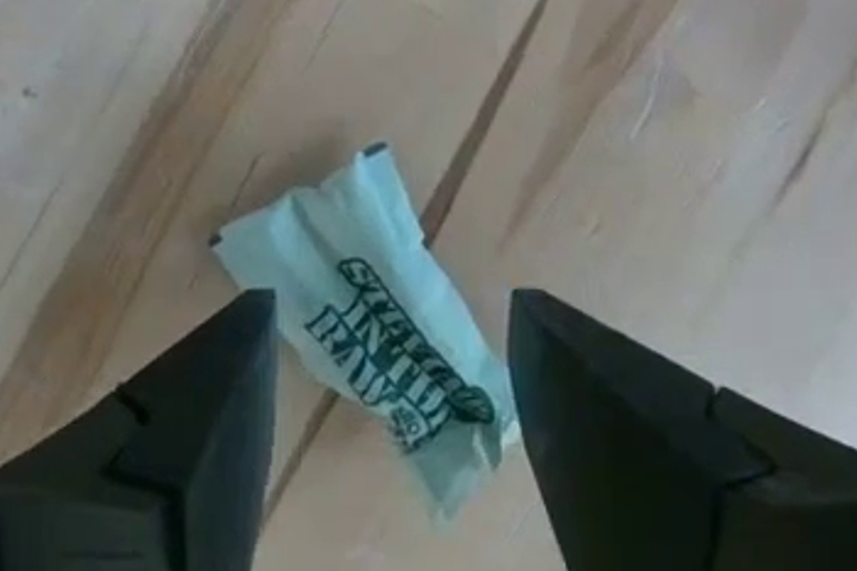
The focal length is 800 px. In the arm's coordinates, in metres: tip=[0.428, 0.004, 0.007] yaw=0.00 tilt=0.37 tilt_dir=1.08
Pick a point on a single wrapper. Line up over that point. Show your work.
Single wrapper: at (385, 329)
Where the gripper would land: (398, 322)
Offset right in the picture ~ -0.001 m
Offset up in the picture ~ -0.001 m
Picture right, in the arm's axes = (cos(yaw), sin(yaw)) = (cos(0.00), sin(0.00)) = (1.000, 0.000)
Picture up, in the arm's axes = (-sin(yaw), cos(yaw)) = (0.000, 1.000)
Move = offset right * picture right + offset up * picture up = -0.001 * (1.000, 0.000) + (-0.001) * (0.000, 1.000) = (-0.001, -0.001) m
New position = tip + move = (0.428, 0.004) + (-0.001, -0.001) = (0.427, 0.003) m
Distance to move = sqrt((-0.001)**2 + (-0.001)**2) = 0.001 m
Lined up before moving (within 0.02 m)? 0.001 < 0.02, so yes
